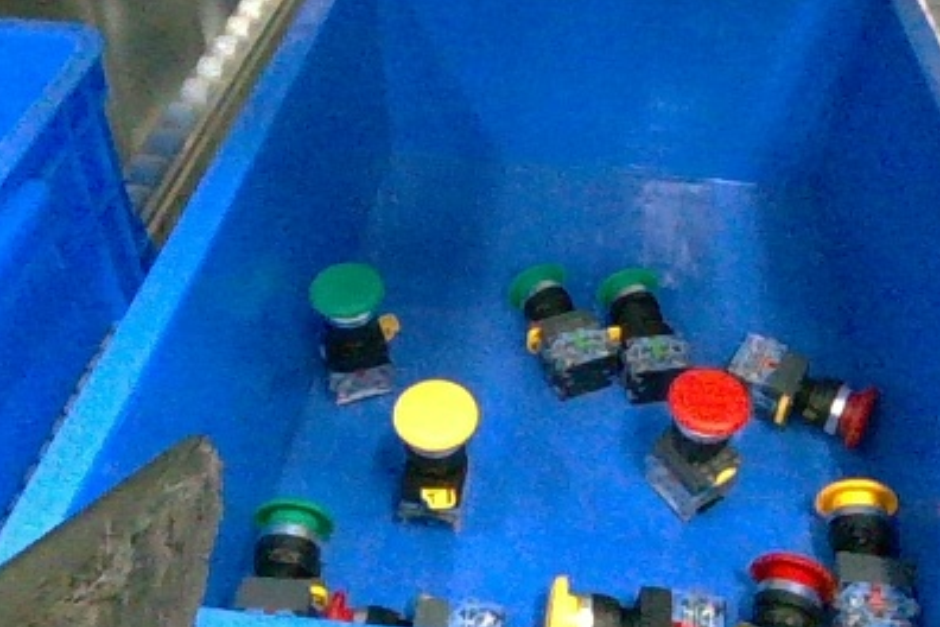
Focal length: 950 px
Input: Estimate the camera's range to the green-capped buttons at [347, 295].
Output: approximately 51.1 cm
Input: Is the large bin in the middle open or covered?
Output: Open
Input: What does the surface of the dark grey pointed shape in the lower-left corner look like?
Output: Scuffed and mottled
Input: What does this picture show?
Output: A blue plastic bin holds scattered push-button switches with green, yellow and red mushroom-shaped caps, with part of another blue bin to the left.
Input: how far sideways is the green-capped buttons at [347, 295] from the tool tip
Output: left: 10.1 cm
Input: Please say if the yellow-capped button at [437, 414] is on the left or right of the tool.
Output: left
